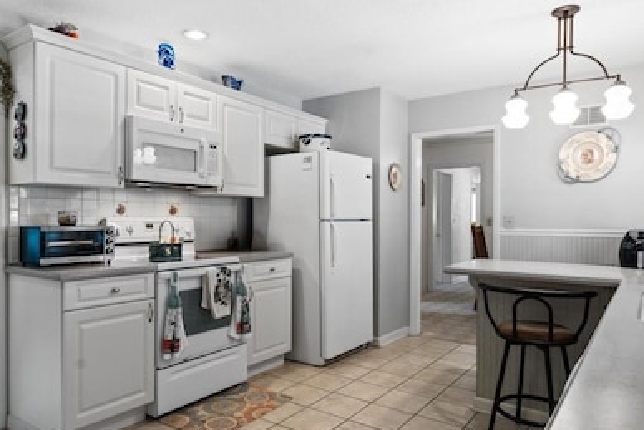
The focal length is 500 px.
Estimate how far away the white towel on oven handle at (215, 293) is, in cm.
323.5
